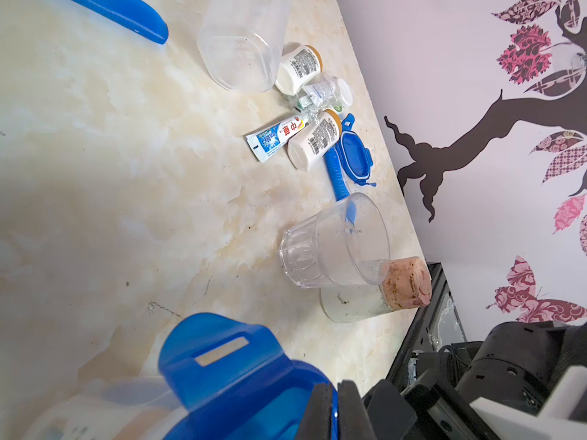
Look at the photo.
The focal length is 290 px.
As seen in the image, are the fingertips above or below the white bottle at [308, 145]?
below

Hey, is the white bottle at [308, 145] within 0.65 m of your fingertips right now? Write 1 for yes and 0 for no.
1

